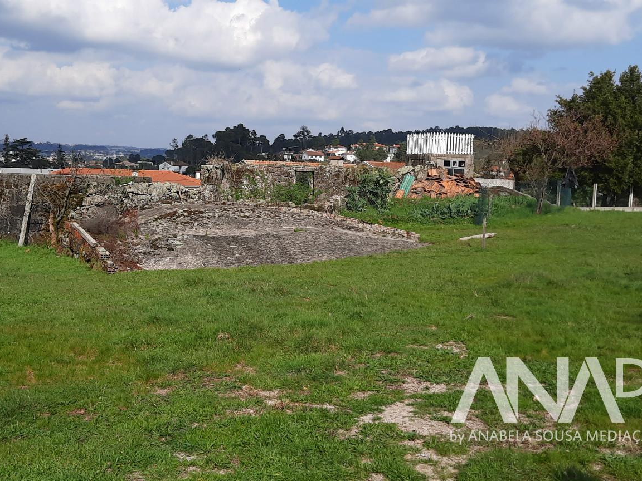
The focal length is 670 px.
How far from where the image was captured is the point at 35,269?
1305 centimetres

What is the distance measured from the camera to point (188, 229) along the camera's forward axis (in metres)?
15.6

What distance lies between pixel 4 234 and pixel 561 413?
16.9 metres

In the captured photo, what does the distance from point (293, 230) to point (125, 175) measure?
10118mm

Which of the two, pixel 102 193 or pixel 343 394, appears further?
pixel 102 193

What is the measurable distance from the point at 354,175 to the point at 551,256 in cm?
1204

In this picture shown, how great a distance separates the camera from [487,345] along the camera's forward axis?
6988mm

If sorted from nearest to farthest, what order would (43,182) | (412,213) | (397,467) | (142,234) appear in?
(397,467)
(142,234)
(43,182)
(412,213)

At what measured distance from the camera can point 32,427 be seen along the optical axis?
15.5 feet

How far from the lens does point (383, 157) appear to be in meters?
75.3

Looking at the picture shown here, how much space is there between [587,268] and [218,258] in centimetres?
695

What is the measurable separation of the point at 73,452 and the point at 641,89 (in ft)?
103

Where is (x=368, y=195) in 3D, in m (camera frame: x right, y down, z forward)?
(1.65, -1.62, 23.94)

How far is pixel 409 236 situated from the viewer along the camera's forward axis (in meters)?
18.0

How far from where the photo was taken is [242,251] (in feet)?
46.7

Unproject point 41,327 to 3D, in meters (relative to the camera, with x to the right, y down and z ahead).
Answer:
(-3.27, 1.02, 7.56)

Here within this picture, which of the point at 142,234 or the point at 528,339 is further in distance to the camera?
the point at 142,234

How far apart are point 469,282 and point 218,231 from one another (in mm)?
6984

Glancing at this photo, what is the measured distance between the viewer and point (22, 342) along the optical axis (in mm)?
6883

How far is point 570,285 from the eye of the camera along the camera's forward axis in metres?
10.0

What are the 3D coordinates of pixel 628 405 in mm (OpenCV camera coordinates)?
(2370, 1275, 5372)

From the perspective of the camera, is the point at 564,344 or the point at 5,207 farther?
the point at 5,207

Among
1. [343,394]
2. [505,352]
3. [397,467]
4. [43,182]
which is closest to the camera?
[397,467]
